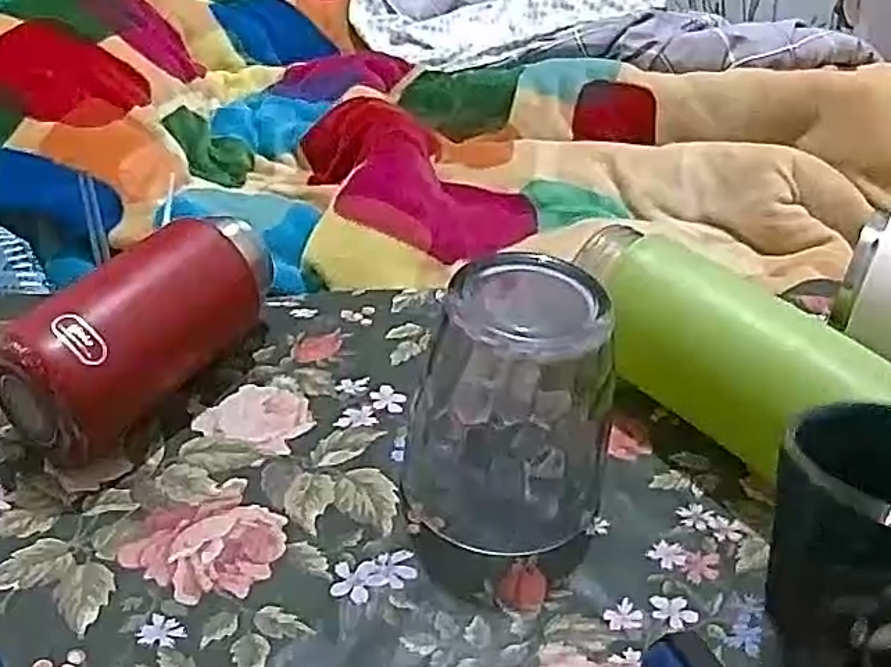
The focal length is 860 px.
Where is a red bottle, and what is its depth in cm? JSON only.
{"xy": [93, 359], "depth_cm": 29.3}
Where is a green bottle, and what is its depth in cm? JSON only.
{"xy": [725, 352], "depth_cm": 28.2}
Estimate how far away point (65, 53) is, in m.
0.696
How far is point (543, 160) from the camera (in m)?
0.693
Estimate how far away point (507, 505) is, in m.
0.266
